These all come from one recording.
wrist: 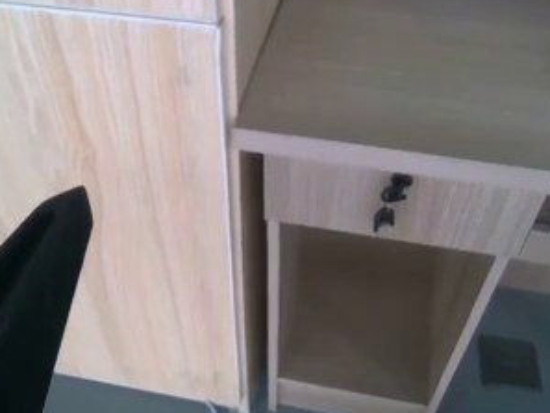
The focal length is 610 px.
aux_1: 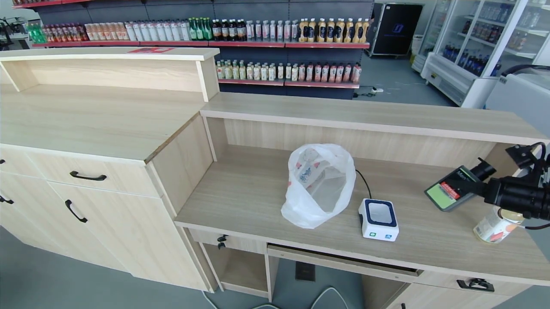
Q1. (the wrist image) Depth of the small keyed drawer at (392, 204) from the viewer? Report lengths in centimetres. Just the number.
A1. 65.8

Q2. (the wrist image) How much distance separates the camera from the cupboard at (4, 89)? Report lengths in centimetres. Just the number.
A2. 62.0

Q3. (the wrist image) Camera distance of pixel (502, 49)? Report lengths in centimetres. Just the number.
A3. 71.5

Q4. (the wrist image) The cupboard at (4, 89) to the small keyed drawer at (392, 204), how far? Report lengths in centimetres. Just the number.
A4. 42.1

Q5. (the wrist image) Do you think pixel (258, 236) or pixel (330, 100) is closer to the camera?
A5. pixel (330, 100)

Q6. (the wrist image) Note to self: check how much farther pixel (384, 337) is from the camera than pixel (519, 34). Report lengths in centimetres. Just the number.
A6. 35.5

